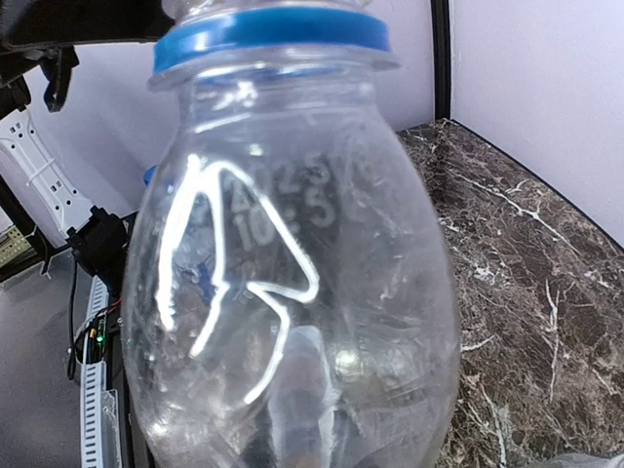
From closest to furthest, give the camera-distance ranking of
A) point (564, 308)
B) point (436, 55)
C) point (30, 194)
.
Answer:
point (564, 308), point (30, 194), point (436, 55)

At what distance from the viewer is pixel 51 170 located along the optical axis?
362mm

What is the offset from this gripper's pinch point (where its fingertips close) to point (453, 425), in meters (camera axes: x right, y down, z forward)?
(0.153, 0.142, 0.185)

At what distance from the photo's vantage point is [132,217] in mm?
654

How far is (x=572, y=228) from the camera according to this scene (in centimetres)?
41.2

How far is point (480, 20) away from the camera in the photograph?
50.7 cm

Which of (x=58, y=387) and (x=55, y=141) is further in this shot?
(x=55, y=141)

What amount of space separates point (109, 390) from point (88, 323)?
150 mm

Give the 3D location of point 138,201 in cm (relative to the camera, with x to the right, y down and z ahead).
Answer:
(-34.8, -7.1, 65.2)

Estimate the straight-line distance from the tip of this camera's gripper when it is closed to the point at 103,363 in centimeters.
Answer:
44.6

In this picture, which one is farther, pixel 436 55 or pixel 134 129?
pixel 436 55

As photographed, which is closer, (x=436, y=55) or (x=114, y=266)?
(x=114, y=266)

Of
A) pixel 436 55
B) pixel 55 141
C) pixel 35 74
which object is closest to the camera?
pixel 35 74

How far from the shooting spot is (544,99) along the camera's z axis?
1.483 ft

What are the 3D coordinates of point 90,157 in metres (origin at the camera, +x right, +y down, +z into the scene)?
(-0.417, -0.152, 0.555)

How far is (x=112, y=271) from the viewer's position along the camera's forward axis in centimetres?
45.5

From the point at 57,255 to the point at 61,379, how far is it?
0.349m

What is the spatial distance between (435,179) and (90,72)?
2.115ft

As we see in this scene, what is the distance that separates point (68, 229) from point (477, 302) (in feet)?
1.794

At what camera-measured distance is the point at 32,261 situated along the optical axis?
0.626 meters

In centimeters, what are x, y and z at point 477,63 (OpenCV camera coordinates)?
(36.9, -36.1, 57.8)

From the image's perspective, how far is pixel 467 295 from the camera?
38.4 cm

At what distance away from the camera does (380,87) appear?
665 millimetres

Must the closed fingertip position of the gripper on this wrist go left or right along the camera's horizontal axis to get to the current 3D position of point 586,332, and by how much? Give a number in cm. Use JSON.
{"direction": "right", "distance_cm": 35.1}

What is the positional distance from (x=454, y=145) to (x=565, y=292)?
382mm

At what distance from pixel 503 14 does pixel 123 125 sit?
0.741 metres

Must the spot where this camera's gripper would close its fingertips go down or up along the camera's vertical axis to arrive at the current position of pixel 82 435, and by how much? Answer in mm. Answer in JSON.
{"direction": "down", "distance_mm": 215}
